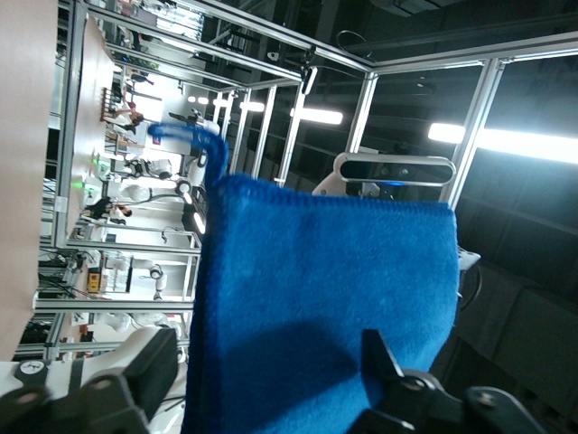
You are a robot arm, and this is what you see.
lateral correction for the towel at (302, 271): Right: 1.5 cm
